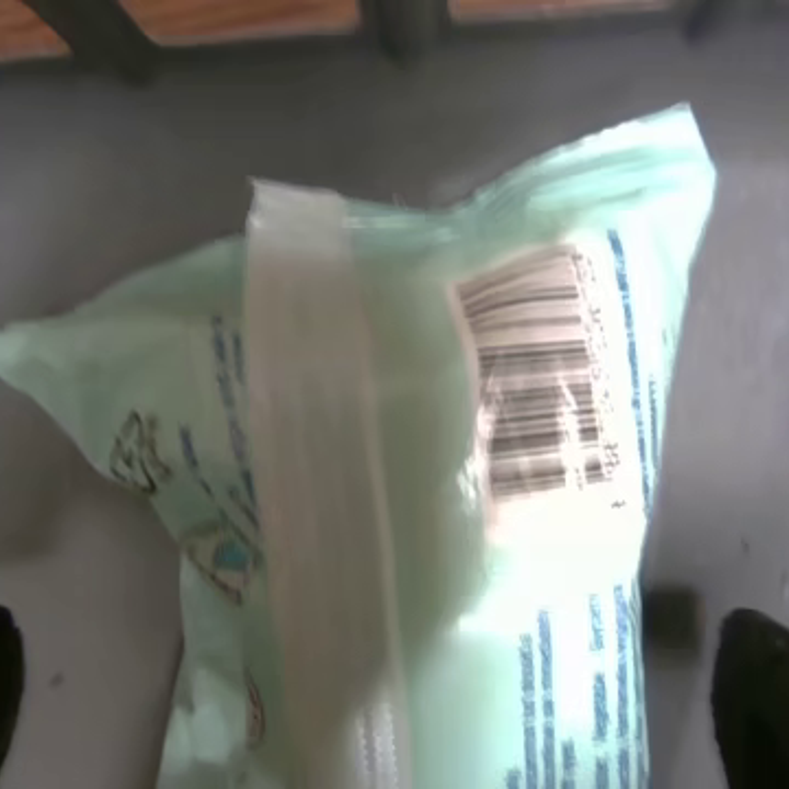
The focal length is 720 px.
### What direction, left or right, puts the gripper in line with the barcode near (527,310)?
right

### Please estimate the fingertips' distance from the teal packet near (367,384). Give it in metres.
0.046 m

